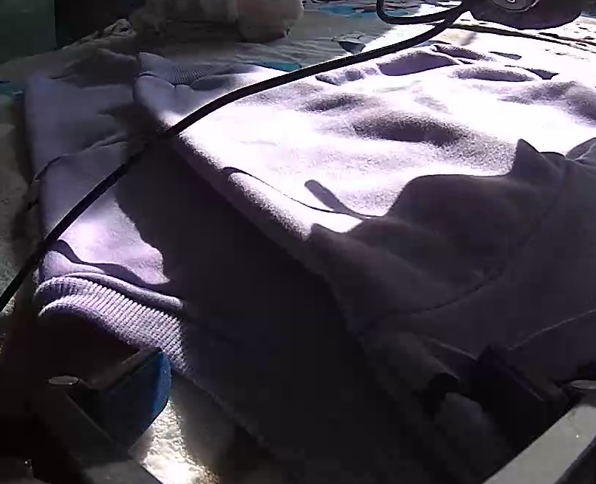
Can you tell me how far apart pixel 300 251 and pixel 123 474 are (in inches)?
4.45

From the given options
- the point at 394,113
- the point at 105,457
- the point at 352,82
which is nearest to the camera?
the point at 105,457

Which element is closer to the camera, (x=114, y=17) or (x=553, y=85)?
(x=553, y=85)

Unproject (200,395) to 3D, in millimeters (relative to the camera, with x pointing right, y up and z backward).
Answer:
(-29, -46, -158)

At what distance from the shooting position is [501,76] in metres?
0.400

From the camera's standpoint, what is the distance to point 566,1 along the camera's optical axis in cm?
22.6

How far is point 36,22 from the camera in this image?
1212mm

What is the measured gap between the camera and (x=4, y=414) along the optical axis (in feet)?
0.252

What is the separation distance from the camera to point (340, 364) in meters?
0.156

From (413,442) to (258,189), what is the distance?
112 millimetres

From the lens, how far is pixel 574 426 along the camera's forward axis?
7.5cm

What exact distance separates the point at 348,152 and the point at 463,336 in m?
0.154

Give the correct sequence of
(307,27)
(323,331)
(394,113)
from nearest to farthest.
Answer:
(323,331), (394,113), (307,27)

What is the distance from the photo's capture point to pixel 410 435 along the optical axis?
0.133 m

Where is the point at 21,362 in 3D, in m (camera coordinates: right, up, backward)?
(-0.100, -0.044, -0.178)

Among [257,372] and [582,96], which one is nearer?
[257,372]

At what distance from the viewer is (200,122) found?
0.986 feet

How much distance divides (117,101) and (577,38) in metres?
0.623

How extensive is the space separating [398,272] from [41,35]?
1.390 m

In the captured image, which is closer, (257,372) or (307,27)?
(257,372)

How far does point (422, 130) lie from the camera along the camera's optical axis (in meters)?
0.292

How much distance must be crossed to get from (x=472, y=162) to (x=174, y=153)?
14.8 centimetres

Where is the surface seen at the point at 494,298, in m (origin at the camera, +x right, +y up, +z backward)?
(0.054, -0.016, -0.143)
